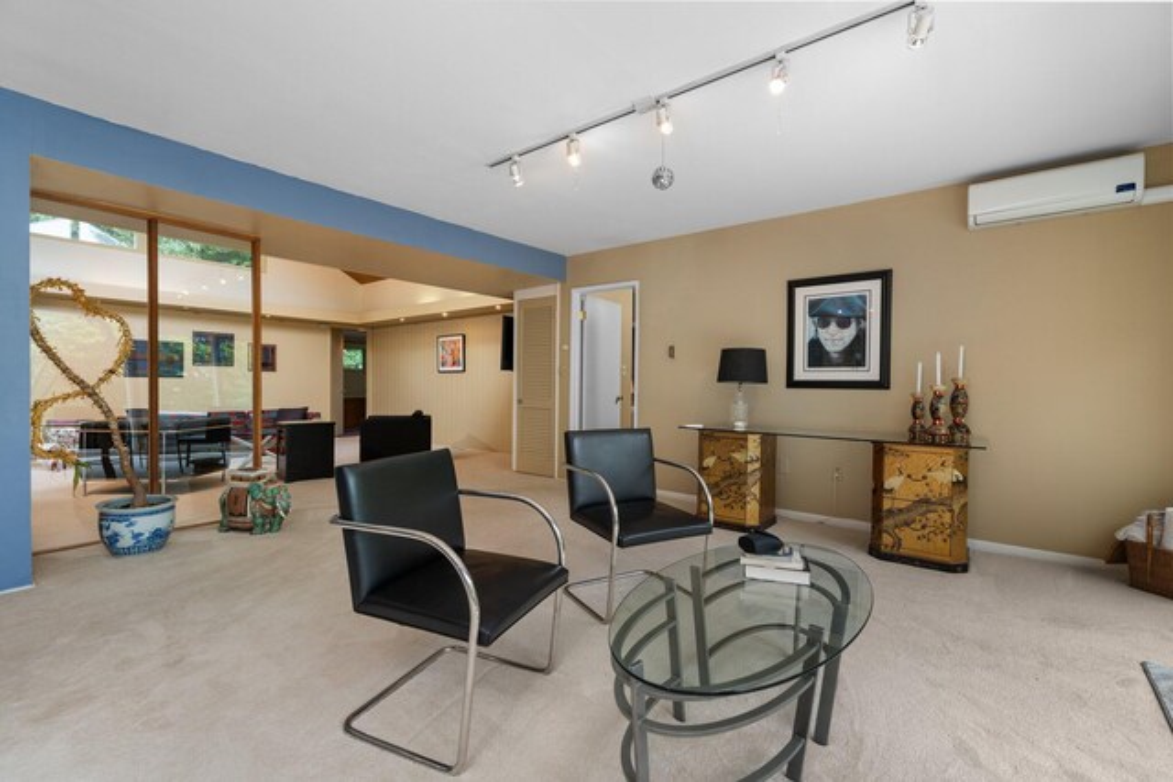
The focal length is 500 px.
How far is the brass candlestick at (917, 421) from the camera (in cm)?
340.5
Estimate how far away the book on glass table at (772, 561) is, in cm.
182.6
